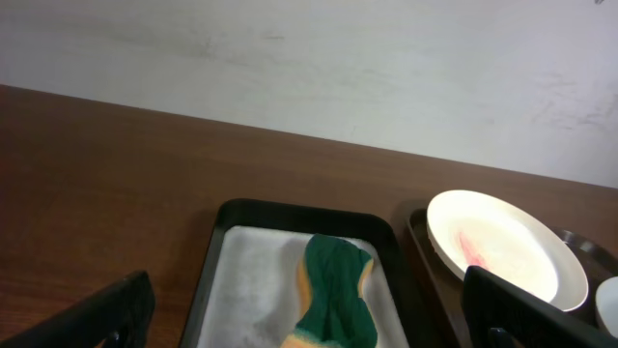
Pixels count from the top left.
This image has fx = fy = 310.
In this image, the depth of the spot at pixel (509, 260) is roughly 15 in.
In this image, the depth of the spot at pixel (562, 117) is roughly 25 in.
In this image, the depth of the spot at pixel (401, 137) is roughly 25 in.
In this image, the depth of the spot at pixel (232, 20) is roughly 21 in.
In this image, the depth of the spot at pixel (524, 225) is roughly 17 in.
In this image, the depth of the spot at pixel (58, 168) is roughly 15 in.
